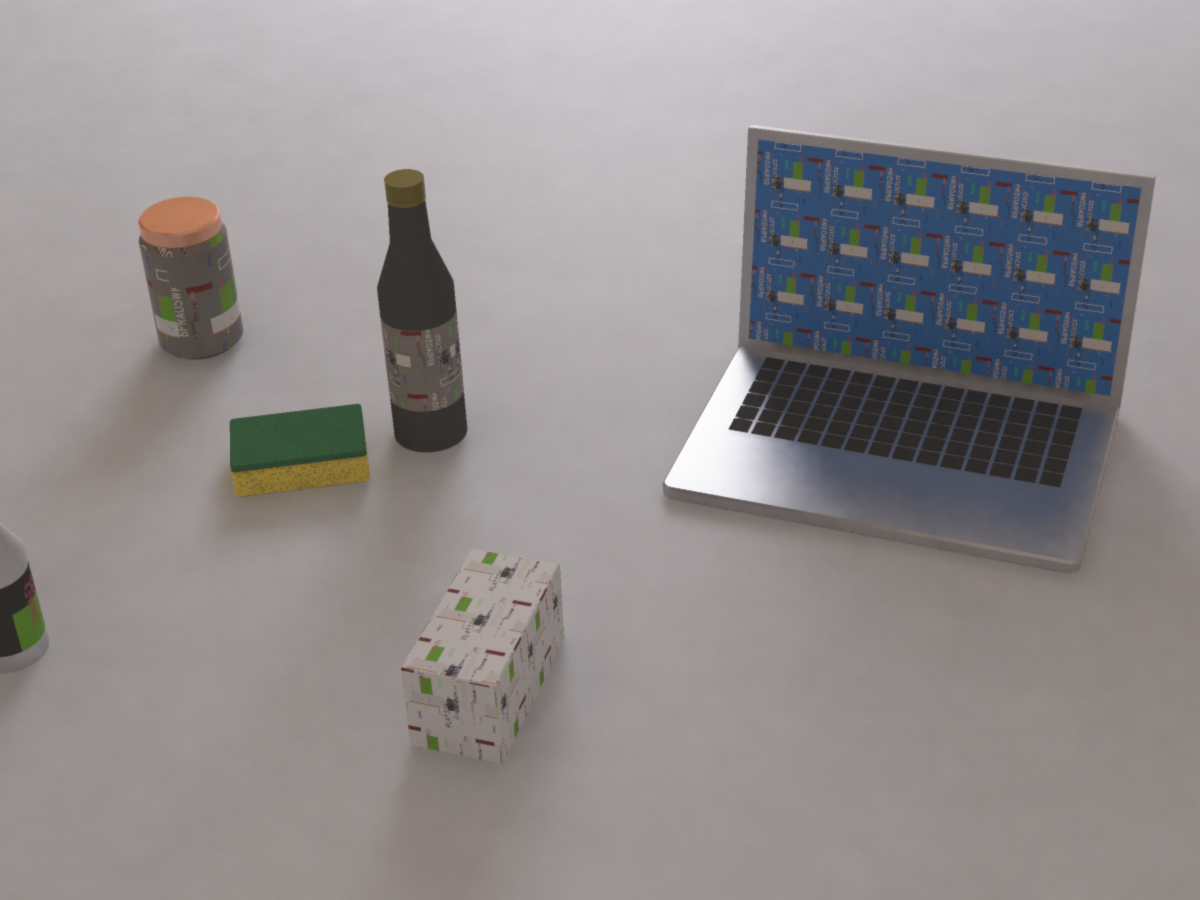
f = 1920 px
| the jar at (190, 277) depth value | 1.62 m. |
| camera range to the bottle at (419, 325) | 1.47 m. |
| the spot at (547, 119) compared to the sponge at (298, 450), nearer | The sponge at (298, 450). |
| the laptop at (924, 346) depth from viewpoint | 1.57 m. |
| the spot at (453, 729) or the spot at (122, 160) farther away | The spot at (122, 160). |
